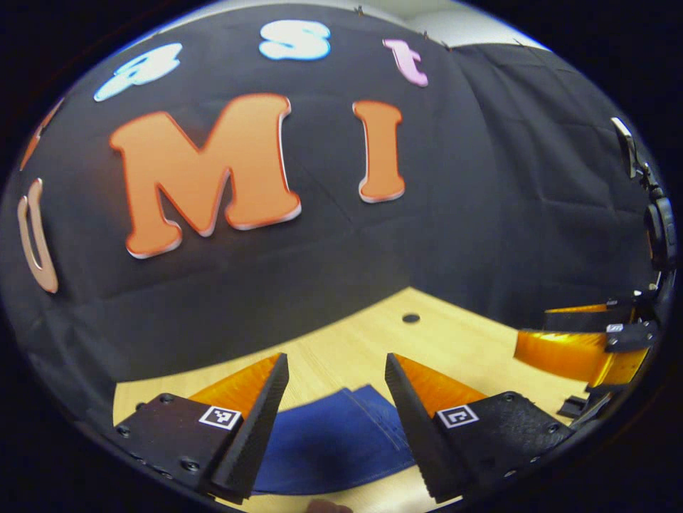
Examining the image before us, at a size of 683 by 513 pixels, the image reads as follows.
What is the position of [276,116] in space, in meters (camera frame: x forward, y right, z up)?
(0.377, -0.133, 0.332)

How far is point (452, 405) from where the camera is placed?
69 millimetres

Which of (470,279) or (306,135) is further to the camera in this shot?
(470,279)

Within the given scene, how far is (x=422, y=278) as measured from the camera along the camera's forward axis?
859 mm

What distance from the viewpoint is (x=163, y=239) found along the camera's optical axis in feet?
1.169

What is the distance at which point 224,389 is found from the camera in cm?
8.2

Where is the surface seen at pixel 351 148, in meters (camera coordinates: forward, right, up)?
(0.500, 0.027, 0.299)

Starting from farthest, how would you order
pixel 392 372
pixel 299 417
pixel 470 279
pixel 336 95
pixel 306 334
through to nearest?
pixel 470 279 → pixel 306 334 → pixel 336 95 → pixel 299 417 → pixel 392 372

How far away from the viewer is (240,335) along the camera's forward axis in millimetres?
534

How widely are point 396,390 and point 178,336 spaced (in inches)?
22.59

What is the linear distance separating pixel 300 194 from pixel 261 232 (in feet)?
0.419

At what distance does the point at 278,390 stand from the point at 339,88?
2.045 ft

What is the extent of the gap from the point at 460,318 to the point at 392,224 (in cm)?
39.0

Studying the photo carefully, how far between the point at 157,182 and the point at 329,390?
59.5 centimetres

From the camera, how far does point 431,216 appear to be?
75.9cm

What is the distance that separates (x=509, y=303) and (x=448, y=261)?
1.182 feet

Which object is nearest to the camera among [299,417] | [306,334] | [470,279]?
[299,417]

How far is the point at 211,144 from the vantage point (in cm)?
33.7

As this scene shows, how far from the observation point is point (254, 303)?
52.6 cm

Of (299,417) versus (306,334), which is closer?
(299,417)

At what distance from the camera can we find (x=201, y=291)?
0.444 meters

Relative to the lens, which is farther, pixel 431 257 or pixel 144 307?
pixel 431 257

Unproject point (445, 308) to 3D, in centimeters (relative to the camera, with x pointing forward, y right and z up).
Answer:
(67.4, 34.3, -19.3)
